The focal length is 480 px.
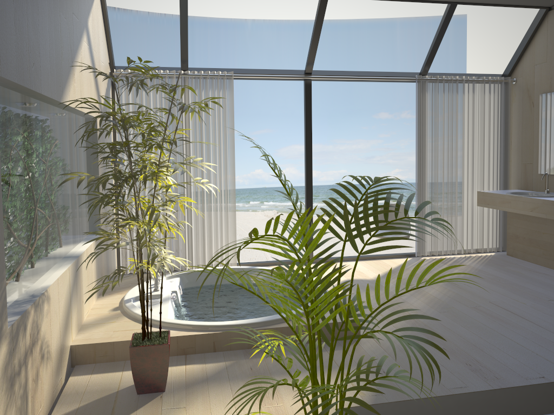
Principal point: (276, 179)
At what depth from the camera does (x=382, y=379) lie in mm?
1564

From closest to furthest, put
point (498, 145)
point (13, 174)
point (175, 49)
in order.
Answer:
point (13, 174), point (498, 145), point (175, 49)

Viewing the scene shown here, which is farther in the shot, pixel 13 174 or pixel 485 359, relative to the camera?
pixel 485 359

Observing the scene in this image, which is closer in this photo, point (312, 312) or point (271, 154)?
point (312, 312)

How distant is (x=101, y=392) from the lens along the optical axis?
2524 mm

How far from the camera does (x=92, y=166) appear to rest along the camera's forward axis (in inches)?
156

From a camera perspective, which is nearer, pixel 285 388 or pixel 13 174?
pixel 13 174

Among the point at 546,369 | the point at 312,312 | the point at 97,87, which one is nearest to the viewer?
the point at 312,312

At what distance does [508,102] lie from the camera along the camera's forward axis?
5645 mm

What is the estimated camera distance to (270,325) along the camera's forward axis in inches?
123

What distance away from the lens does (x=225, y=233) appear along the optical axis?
16.8 feet

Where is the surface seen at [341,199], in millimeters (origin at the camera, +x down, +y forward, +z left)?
(691, 15833, -2137)

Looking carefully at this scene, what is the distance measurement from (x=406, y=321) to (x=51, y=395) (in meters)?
2.36

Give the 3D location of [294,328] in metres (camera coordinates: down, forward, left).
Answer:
(0.49, 1.56, -0.06)

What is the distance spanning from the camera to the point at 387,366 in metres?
2.78

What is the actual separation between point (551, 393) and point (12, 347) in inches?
104

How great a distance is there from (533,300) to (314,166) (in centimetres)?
1194

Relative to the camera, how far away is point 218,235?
5052 mm

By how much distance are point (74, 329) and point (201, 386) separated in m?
0.95

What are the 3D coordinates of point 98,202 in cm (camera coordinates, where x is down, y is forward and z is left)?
(11, 233, 87)

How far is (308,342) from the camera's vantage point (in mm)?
3133

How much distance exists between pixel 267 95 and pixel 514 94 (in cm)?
1049

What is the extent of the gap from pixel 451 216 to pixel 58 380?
4440mm
